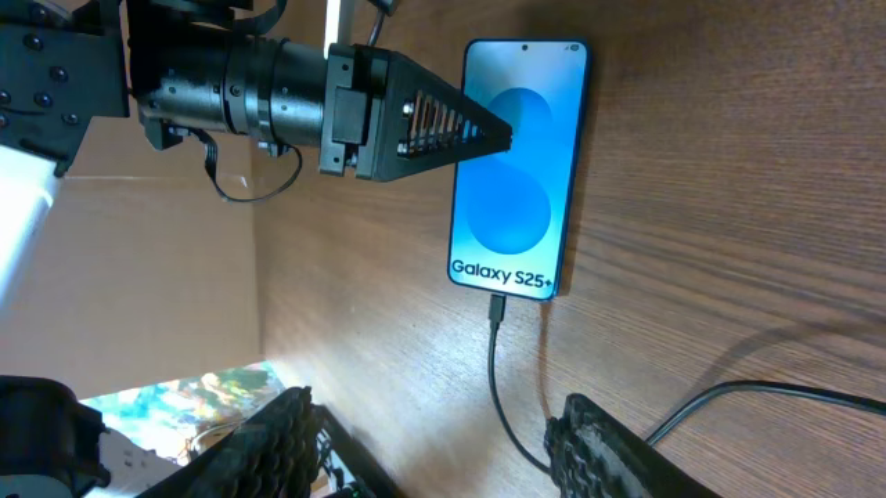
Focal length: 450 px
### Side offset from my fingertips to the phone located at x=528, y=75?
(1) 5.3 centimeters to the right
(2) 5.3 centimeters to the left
1

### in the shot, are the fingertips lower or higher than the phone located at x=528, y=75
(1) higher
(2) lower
2

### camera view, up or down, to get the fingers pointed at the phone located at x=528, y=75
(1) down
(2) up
2

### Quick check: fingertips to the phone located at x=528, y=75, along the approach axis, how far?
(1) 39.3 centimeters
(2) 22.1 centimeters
2

